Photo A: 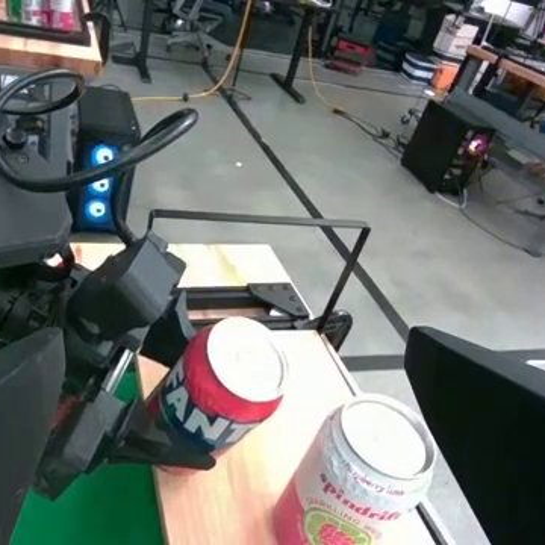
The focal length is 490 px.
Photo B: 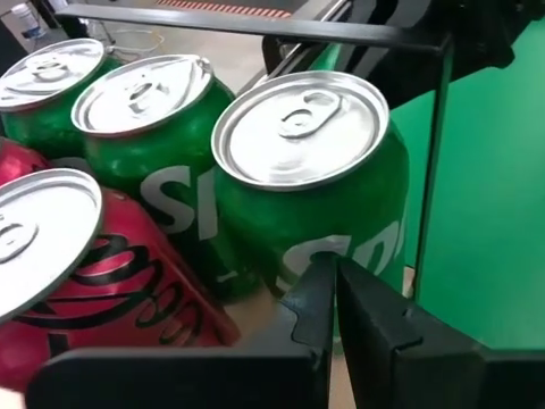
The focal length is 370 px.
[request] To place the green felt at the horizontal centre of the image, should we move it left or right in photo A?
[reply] Right
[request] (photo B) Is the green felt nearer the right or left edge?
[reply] Right
